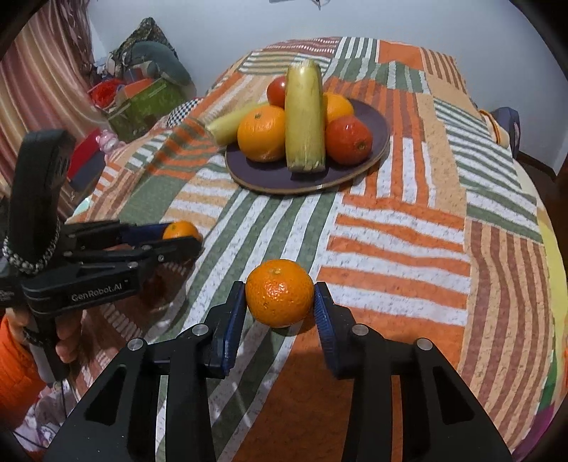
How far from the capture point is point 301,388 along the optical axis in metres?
0.101

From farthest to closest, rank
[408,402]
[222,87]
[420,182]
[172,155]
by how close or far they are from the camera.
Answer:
[222,87], [172,155], [420,182], [408,402]

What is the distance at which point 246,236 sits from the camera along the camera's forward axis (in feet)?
0.592

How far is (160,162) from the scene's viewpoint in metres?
0.297

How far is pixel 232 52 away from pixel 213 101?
3.764 ft

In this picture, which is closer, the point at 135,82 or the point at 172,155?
the point at 172,155

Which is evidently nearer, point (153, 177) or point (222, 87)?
point (153, 177)

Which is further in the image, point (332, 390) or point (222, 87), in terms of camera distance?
point (222, 87)

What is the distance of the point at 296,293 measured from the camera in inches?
3.98

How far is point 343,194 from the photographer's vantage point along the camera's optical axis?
18.2cm

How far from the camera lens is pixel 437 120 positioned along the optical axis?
0.223m

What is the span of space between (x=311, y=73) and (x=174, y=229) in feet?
0.617

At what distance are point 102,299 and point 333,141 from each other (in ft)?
0.689

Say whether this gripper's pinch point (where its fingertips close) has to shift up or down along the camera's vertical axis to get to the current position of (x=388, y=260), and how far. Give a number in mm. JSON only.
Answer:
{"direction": "up", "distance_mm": 19}

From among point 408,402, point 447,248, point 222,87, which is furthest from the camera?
point 222,87

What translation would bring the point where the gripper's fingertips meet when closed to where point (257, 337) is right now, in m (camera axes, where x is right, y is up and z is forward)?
(-0.014, -0.029, 0.001)

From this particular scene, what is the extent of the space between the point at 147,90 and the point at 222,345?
161.7cm

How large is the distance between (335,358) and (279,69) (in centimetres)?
50.3

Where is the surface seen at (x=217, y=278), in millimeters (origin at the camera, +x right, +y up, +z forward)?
(-46, -32, 162)

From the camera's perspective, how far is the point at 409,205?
15.6 centimetres

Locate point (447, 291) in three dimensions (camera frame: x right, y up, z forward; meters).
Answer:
(0.116, -0.038, 0.113)

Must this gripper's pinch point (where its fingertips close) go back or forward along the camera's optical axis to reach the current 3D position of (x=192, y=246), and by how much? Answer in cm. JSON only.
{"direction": "forward", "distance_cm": 3.8}

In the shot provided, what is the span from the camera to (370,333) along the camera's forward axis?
0.234ft

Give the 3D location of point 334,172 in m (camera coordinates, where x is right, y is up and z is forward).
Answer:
(0.054, 0.060, 0.197)

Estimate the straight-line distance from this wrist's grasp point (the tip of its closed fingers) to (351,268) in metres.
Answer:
0.052

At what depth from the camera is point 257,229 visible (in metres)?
0.182

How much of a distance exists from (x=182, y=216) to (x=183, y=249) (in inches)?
2.83
